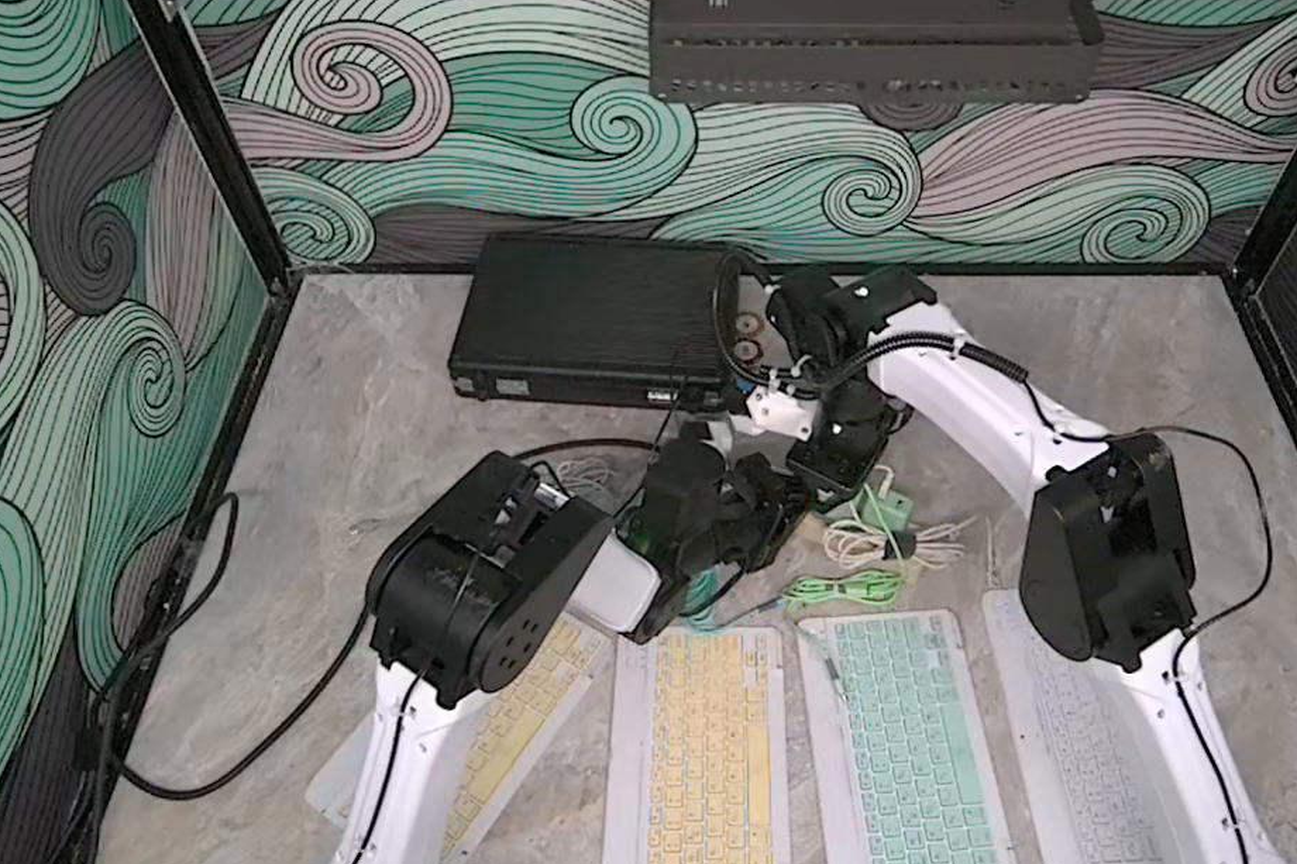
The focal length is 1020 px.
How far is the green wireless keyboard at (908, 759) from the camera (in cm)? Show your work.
Physical span ≈ 14.8 cm
Edge pixels: (823, 772), (994, 746)
Apparent span = √((994 − 823)² + (772 − 746)²) = 173 px
Depth = focal length × physical span / apparent span = 1020 × 14.8 / 173 = 87.3 cm
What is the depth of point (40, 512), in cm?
85.8
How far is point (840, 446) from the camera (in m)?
0.86
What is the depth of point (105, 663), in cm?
93.8
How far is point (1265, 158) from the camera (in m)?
1.16
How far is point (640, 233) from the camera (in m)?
1.24
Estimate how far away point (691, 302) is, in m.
1.13
